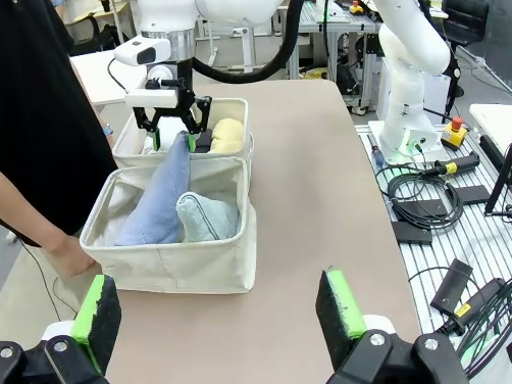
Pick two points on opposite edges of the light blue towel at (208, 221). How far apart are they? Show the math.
Physical size ≈ 6.4 cm
Endpoints: (208, 198), (208, 240)
Apparent size = 240 - 198 = 42 px
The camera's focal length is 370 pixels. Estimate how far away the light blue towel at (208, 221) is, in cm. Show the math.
Distance from the camera = focal length · physical size / apparent size = 370 · 6.4 / 42 = 56.4 cm
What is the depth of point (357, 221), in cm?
70.9
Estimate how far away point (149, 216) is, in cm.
61.8
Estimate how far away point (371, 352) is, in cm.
8.8
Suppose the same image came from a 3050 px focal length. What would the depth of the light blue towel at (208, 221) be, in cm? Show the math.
Distance from the camera = focal length · physical size / apparent size = 3050 · 6.4 / 42 = 464.8 cm
